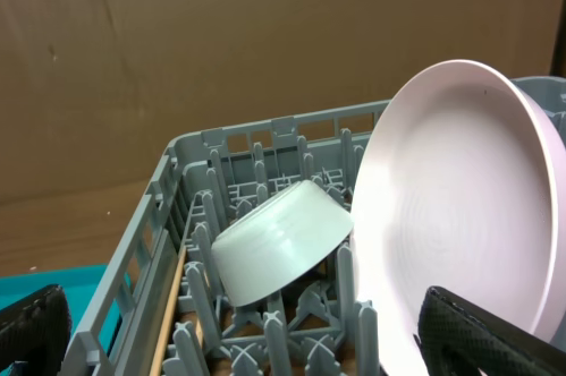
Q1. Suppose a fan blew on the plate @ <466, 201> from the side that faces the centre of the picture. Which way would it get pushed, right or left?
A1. Right

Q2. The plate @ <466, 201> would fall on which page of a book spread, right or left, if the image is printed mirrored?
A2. Left

